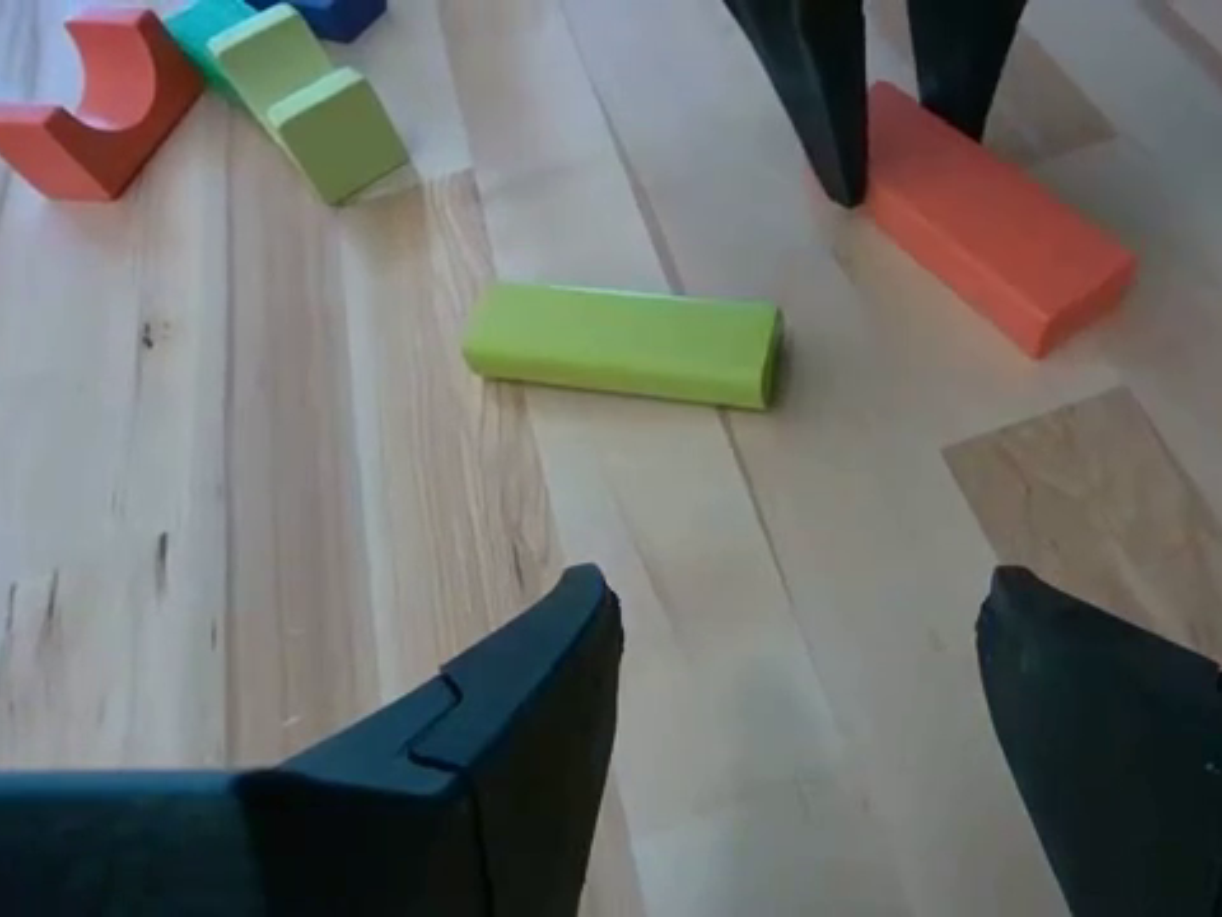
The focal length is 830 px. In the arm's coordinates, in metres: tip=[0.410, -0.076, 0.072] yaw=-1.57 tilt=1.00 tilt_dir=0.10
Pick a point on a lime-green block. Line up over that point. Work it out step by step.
Lime-green block: pixel (675, 347)
Going straight down, the gripper lands at: (825, 749)
Error right in the picture ≈ -0.027 m
Error up in the picture ≈ 0.086 m
Picture right, in the arm's axes = (cos(yaw), sin(yaw)) = (cos(-1.57), sin(-1.57)) = (0.001, -1.000)
Picture up, in the arm's axes = (-sin(yaw), cos(yaw)) = (1.000, 0.001)
Move = error right × picture right + error up × picture up = -0.027 × (0.001, -1.000) + 0.086 × (1.000, 0.001) = (0.086, 0.027) m
Target = tip + move = (0.410, -0.076) + (0.086, 0.027) = (0.496, -0.049) m
Length of the move = √(0.086² + 0.027²) = 0.090 m
Lined up already (within 0.02 m)? 0.090 ≥ 0.02, so no
